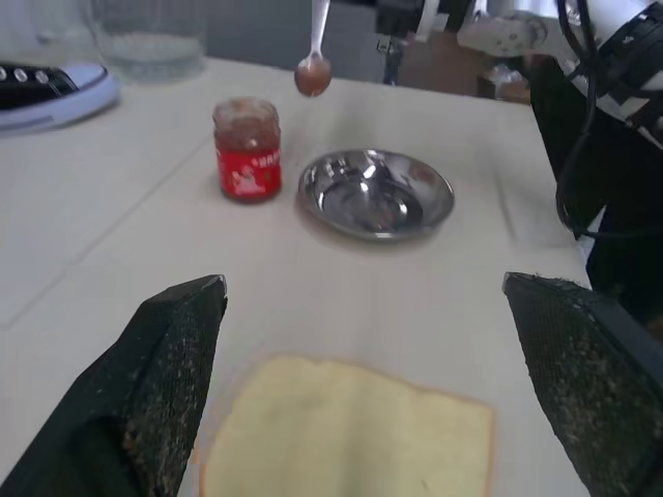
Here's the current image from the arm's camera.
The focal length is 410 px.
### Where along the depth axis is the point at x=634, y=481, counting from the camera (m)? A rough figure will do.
0.06

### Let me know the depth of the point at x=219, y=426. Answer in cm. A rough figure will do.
22

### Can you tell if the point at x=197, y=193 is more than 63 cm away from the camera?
No.

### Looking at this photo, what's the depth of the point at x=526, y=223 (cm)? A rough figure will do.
38

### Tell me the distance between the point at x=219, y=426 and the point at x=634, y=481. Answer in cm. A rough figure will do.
20

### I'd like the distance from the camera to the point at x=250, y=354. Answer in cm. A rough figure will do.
26

